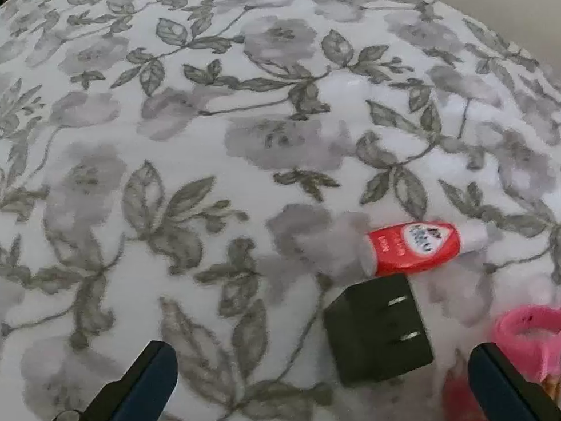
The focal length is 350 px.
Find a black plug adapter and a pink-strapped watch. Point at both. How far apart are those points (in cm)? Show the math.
Black plug adapter: pixel (374, 326), depth ≈ 12.7 cm
Pink-strapped watch: pixel (536, 354), depth ≈ 13.1 cm
Difference in the image plane ≈ 7.9 cm
Depth difference = 13.1 - 12.7 = 0.4 cm
Distance = sqrt(difference in the image plane^2 + depth difference^2) = sqrt(7.9^2 + 0.4^2) = 7.9 cm
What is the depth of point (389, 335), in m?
0.126
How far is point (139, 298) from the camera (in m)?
0.166
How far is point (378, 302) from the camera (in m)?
0.131
